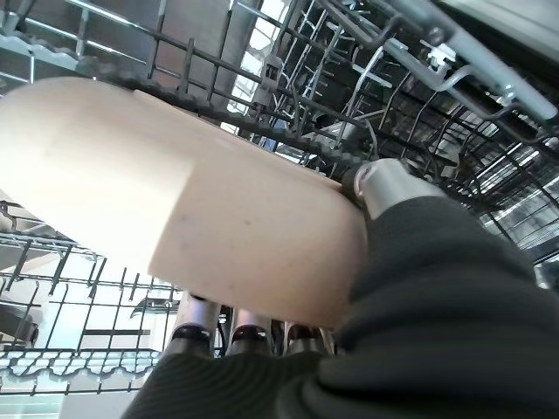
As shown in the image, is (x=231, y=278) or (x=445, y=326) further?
(x=231, y=278)

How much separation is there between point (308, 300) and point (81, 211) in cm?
7.5

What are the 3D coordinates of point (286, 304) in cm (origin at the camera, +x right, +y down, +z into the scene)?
(0.4, 3.0, 8.5)

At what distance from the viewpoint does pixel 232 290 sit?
0.083 metres

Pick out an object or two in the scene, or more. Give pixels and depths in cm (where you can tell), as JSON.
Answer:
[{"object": "dishwasher rack", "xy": [288, 52]}, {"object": "plate", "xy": [175, 218], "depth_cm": 7.7}]

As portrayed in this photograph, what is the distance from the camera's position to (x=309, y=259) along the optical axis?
0.083 m

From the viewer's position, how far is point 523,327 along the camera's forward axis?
39 millimetres

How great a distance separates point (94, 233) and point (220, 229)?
0.038 m

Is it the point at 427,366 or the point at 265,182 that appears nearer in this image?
the point at 427,366

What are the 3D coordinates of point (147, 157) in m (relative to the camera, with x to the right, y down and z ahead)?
(-0.038, -0.016, 0.078)

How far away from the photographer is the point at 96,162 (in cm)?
7.7

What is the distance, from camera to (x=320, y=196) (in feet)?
0.298

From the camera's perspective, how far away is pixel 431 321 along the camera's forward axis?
44mm

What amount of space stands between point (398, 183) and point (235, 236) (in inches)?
1.99

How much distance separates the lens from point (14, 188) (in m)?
0.078

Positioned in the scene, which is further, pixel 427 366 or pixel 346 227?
pixel 346 227

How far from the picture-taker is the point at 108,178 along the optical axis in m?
0.077

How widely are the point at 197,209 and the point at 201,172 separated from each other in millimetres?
11
